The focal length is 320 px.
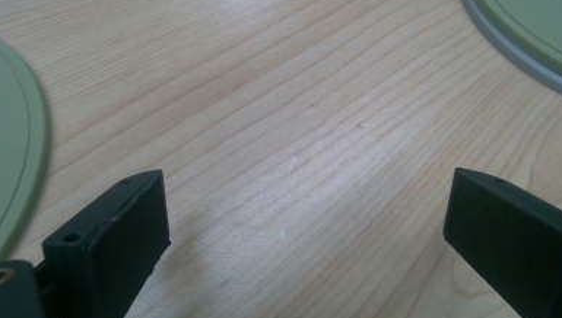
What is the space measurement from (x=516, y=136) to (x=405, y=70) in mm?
53

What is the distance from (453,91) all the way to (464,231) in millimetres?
80

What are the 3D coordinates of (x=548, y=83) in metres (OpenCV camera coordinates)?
(0.120, -0.034, 0.145)

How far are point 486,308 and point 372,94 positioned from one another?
0.295 feet

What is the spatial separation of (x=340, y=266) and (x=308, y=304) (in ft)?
0.055

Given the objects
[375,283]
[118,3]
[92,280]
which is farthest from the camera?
[118,3]

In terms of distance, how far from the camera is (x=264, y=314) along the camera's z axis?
0.330ft

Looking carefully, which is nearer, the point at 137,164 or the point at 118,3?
the point at 137,164

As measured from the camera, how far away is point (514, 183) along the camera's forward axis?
125mm

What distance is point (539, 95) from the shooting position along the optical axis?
0.144m

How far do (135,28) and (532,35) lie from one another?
0.183 metres

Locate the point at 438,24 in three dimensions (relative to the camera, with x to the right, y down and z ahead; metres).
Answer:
(0.079, -0.067, 0.160)

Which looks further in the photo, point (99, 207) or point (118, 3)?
point (118, 3)

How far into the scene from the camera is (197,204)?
0.115 metres

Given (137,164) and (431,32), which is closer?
(137,164)

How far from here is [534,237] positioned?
0.066 metres

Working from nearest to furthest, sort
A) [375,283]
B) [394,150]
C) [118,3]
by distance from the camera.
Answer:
[375,283] → [394,150] → [118,3]

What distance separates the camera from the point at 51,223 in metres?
0.109

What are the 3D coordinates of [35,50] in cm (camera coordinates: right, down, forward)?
(-11.2, -5.0, 14.1)

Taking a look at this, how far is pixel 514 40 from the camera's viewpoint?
0.149 meters

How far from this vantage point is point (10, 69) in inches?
5.12

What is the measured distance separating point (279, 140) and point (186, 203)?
4.3 centimetres

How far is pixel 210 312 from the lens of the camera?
3.94 inches
